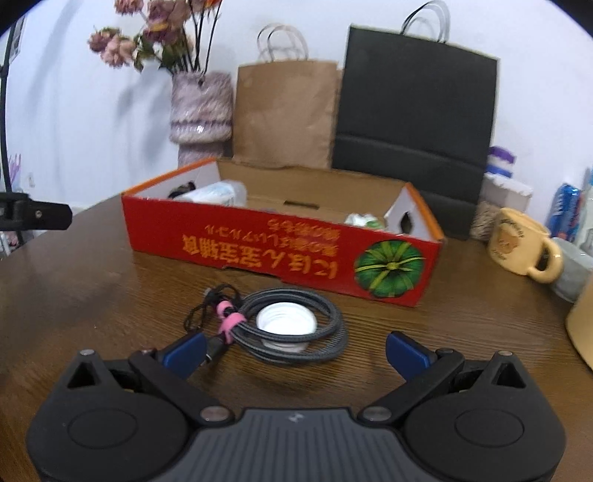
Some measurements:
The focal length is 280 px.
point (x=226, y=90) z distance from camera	443 mm
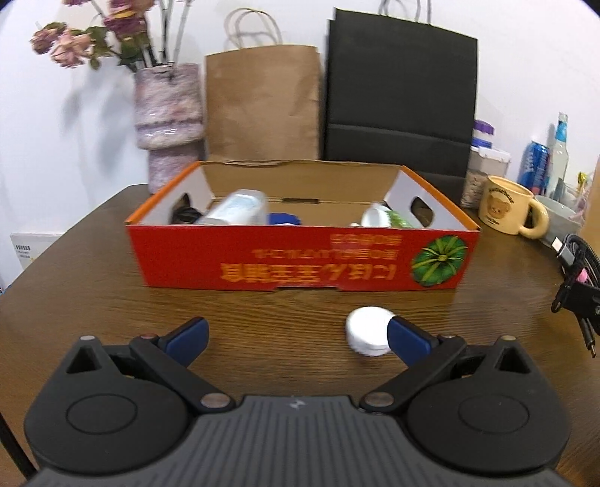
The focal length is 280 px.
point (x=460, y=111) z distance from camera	367 mm
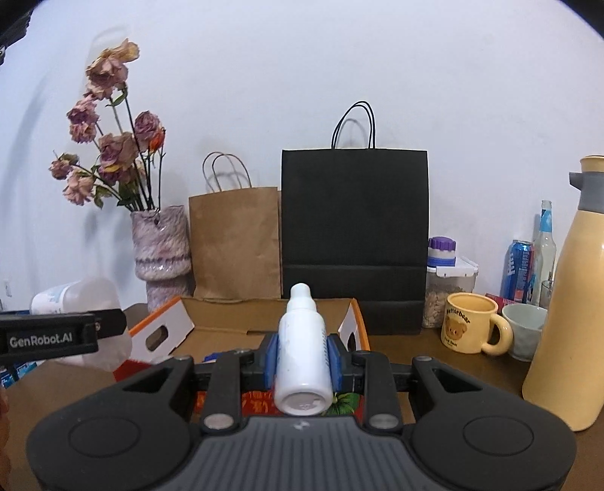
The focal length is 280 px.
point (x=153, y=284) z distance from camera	545 mm
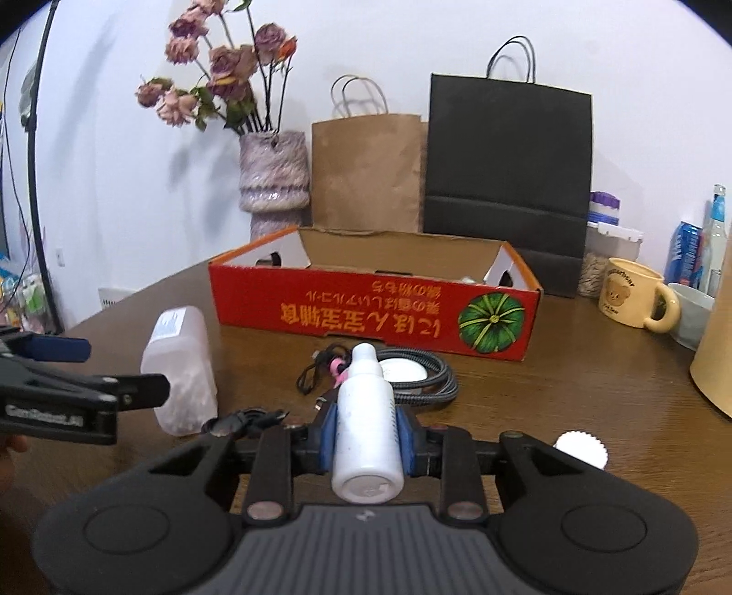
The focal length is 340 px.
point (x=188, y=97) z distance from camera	422 mm
